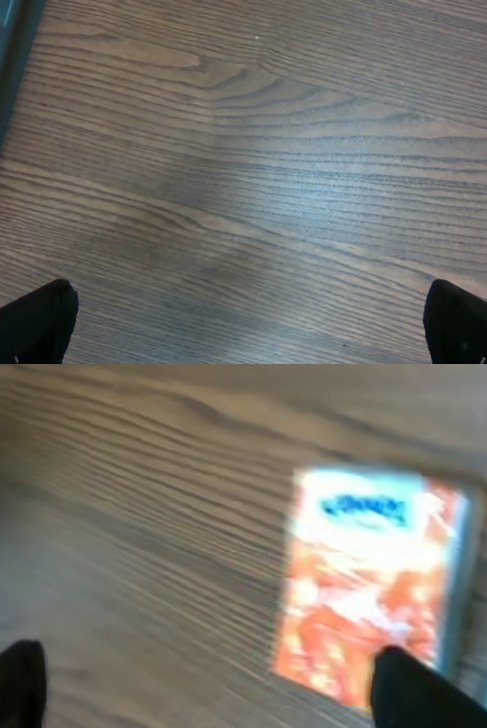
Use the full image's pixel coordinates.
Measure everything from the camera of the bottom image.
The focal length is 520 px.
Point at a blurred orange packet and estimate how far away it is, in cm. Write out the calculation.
Pixel: (369, 586)
Opposite edges: (285, 574), (465, 600)
Size in pixels = √((465 − 285)² + (600 − 574)²) = 182 px
True size ≈ 5.4 cm
Depth = focal length × true size / size in pixels = 520 × 5.4 / 182 = 15.4 cm
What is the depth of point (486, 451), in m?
0.155
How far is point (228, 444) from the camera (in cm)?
21.6
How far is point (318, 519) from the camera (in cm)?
16.3
